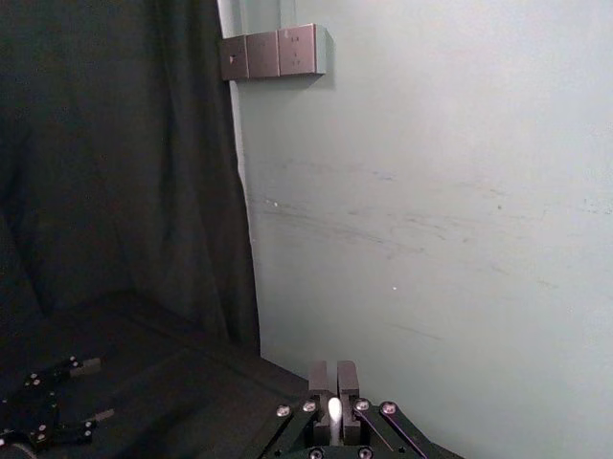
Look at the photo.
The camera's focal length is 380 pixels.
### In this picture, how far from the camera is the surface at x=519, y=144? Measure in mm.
Its depth is about 597 millimeters.

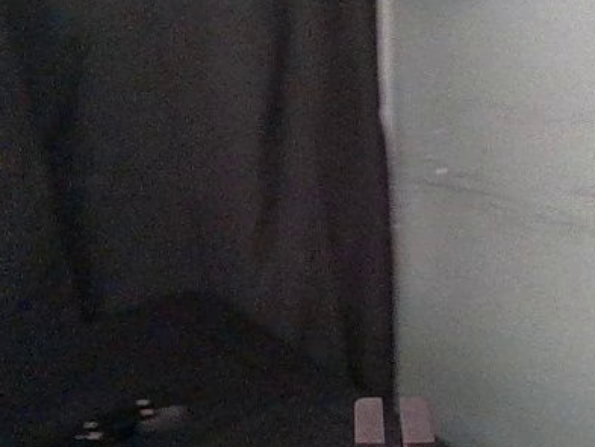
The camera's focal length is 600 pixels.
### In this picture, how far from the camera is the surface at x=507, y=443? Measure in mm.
Its depth is about 935 millimeters.

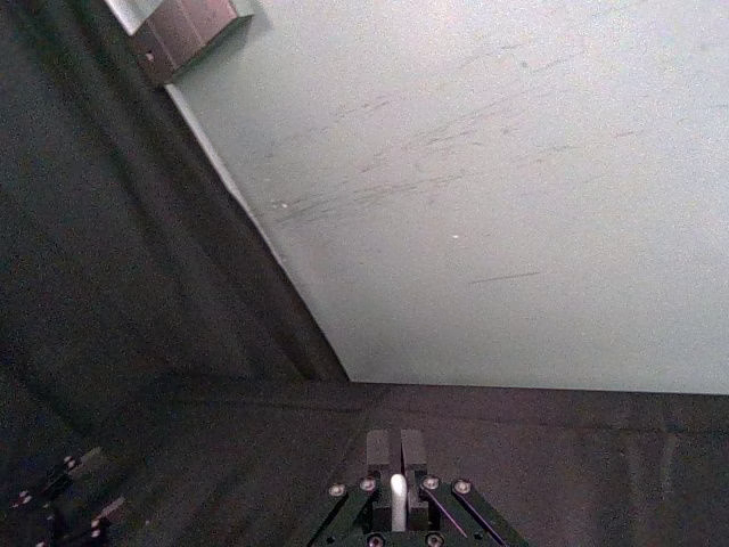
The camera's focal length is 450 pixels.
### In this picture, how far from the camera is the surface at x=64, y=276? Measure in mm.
Its depth is about 795 millimeters.

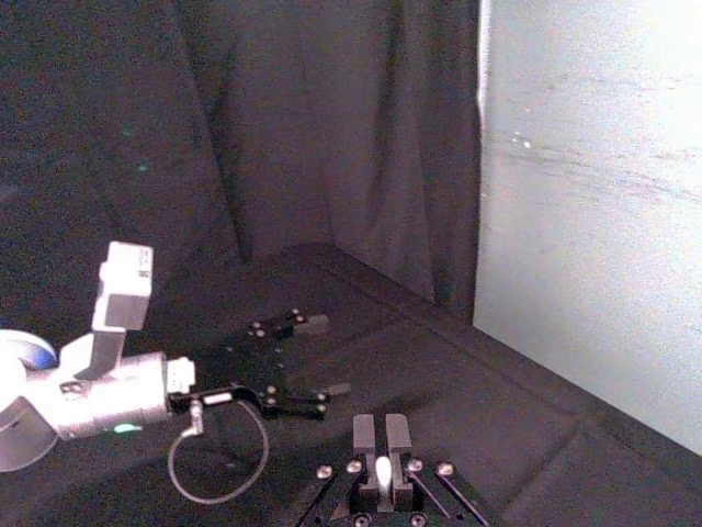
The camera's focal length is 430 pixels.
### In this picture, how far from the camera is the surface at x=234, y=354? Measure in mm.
Its depth is about 390 millimeters.

